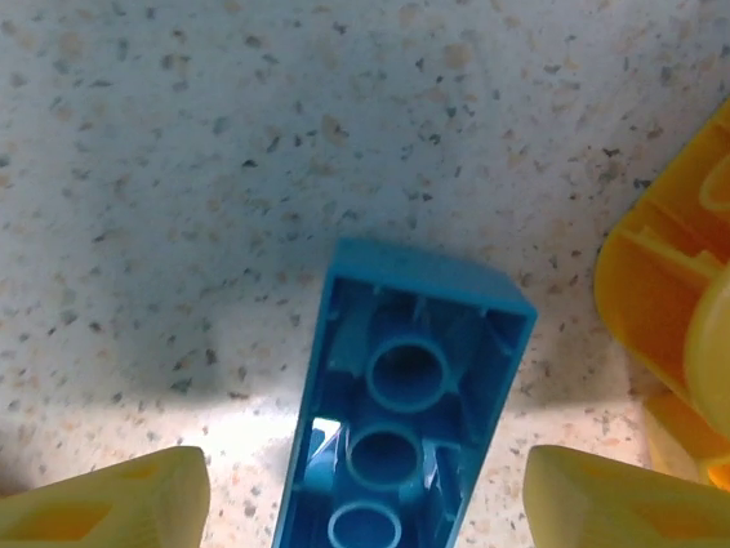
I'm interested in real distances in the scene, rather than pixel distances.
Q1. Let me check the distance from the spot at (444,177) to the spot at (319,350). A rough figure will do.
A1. It's about 4 cm.

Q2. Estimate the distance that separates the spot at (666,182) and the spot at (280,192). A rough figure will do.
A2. About 7 cm.

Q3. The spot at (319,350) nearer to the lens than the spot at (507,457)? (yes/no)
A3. Yes

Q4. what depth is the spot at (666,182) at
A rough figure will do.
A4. That's 9 cm.

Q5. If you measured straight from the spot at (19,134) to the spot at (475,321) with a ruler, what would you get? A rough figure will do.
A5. The distance is about 9 cm.

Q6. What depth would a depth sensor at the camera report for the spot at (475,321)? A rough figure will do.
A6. Around 8 cm.

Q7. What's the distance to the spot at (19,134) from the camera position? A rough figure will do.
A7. It's 9 cm away.

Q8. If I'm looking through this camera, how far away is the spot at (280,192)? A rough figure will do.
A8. Around 9 cm.

